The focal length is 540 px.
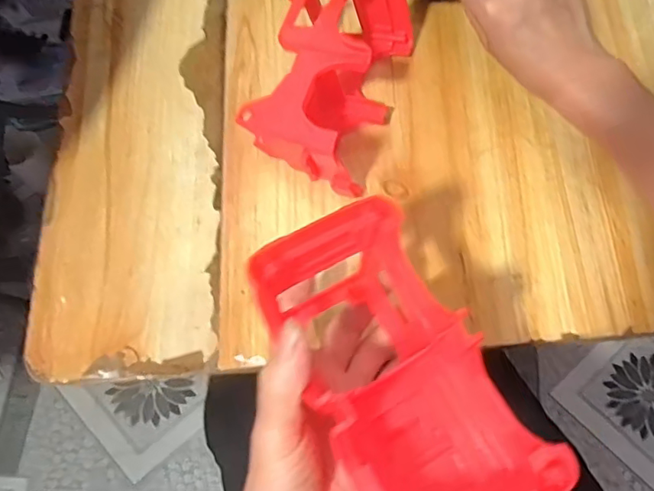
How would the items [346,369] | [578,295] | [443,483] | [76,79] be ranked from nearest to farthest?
[443,483] < [346,369] < [578,295] < [76,79]

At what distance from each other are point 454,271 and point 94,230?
26.8cm

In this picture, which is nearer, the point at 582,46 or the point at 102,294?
the point at 582,46

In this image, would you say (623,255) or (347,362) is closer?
(347,362)

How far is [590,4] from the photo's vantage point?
44.6cm

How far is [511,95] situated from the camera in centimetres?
42.8

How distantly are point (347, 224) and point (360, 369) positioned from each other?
0.10m

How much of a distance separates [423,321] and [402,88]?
22.7 cm

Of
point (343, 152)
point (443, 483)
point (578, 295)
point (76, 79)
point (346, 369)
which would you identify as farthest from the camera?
point (76, 79)

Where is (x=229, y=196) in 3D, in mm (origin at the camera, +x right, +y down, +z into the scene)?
(-74, -38, 420)

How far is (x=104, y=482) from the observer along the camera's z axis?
2.905 ft

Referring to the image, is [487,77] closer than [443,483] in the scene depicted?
No

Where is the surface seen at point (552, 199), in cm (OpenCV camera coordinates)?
(17.3, -3.5, 39.9)

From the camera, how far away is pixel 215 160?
0.43 metres

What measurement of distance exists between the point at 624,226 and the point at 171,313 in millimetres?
339

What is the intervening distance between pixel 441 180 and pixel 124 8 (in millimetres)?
320

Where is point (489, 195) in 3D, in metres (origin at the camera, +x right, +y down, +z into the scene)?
(0.125, -0.039, 0.403)

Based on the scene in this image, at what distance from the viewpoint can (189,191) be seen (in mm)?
423

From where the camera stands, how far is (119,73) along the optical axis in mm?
463

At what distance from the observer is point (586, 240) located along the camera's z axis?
38.9cm

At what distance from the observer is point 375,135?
42.1cm

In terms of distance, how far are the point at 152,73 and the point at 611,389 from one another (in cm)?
82.7

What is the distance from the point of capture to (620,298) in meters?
0.37
